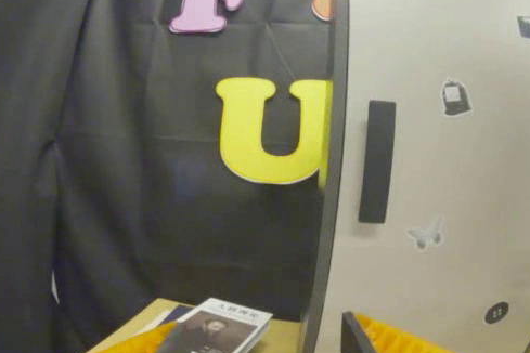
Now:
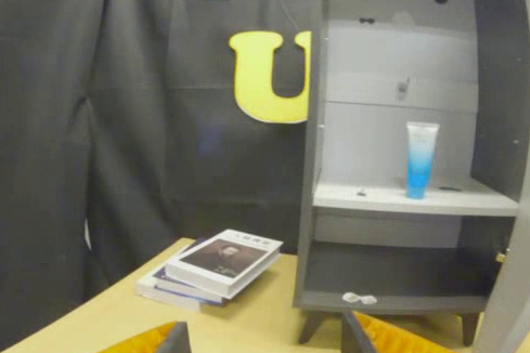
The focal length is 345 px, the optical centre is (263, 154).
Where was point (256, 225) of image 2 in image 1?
[242, 294]
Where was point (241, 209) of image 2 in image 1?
[224, 273]
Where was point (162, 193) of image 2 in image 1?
[136, 253]
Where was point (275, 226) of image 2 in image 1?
[263, 295]
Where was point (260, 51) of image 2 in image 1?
[250, 100]
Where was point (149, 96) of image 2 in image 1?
[123, 144]
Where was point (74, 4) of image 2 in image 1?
[47, 33]
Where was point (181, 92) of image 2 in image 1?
[160, 141]
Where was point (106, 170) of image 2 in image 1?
[75, 223]
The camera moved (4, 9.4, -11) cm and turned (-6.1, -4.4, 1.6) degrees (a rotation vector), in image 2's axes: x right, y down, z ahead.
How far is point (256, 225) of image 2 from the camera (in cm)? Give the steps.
In image 1: (242, 294)
Lens distortion: too large to triangulate
Depth by eye ≈ 112.8 cm
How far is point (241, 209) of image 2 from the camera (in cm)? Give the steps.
In image 1: (224, 273)
Lens distortion: too large to triangulate
Depth by eye ≈ 113.1 cm
